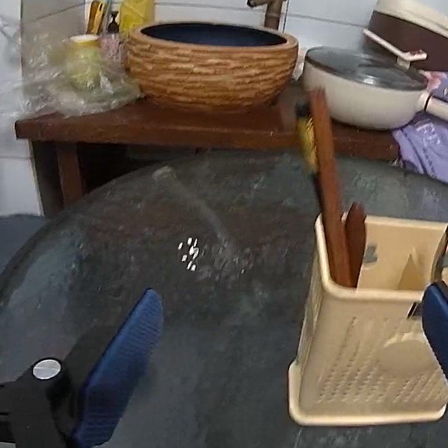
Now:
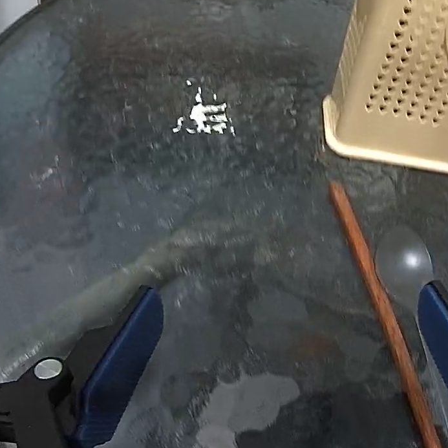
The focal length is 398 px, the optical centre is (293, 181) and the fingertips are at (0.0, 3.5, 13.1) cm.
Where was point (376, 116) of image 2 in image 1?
[326, 403]
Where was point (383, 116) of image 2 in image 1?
[332, 401]
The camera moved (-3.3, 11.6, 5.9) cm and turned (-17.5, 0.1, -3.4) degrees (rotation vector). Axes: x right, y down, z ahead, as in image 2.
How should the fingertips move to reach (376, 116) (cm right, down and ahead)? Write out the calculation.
In image 1: (326, 403)
Lens distortion: too large to triangulate
Estimated depth ≈ 23.4 cm
Right of the camera = (x − centre x) × depth / focal length = (376 − 293) × 23.4 / 398 = 4.9 cm
Down from the camera = (y − centre y) × depth / focal length = (116 − 181) × 23.4 / 398 = -3.8 cm
Offset = (right, down, depth) − fingertips = (4.9, -3.8, 23.4) − (0.0, 3.5, 13.1) = (4.9, -7.3, 10.3) cm
Would the fingertips close on that exact spot? no
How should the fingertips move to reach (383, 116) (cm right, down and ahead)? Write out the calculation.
In image 1: (332, 401)
Lens distortion: too large to triangulate
Estimated depth ≈ 23.4 cm
Right of the camera = (x − centre x) × depth / focal length = (383 − 293) × 23.4 / 398 = 5.3 cm
Down from the camera = (y − centre y) × depth / focal length = (116 − 181) × 23.4 / 398 = -3.8 cm
Offset = (right, down, depth) − fingertips = (5.3, -3.8, 23.4) − (0.0, 3.5, 13.1) = (5.3, -7.3, 10.3) cm
Would the fingertips close on that exact spot? no
